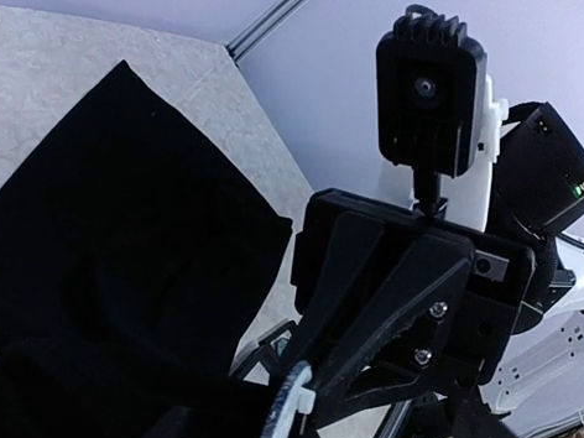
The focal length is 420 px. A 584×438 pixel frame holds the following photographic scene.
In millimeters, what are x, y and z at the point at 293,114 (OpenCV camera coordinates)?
(3, -209, 853)

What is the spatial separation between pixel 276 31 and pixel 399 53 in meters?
0.792

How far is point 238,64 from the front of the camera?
2.955ft

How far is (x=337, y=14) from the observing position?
0.769 metres

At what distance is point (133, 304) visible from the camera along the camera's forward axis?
1.209 ft

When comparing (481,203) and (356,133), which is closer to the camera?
(481,203)

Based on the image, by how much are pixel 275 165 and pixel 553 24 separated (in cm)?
53.6

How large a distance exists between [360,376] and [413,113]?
9.0 cm

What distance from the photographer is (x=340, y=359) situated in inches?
4.55

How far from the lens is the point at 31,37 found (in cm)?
42.6

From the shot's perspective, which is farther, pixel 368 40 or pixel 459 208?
pixel 368 40

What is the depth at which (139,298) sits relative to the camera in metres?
0.377

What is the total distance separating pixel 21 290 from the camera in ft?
0.975

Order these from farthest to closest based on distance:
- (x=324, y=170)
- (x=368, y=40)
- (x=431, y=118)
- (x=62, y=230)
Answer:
1. (x=324, y=170)
2. (x=368, y=40)
3. (x=62, y=230)
4. (x=431, y=118)

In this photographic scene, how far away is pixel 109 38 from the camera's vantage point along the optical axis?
1.777ft

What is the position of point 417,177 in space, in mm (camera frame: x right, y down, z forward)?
(47, -15, 156)

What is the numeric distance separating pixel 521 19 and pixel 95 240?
0.706 m

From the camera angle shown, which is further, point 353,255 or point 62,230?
point 62,230

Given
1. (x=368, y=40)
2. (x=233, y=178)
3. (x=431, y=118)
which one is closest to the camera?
(x=431, y=118)

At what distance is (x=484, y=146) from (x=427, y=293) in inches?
2.49

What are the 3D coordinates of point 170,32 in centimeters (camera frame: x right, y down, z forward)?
(-22.0, -32.8, 70.2)

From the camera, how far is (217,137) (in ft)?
2.069

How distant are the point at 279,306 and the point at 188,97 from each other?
336 mm
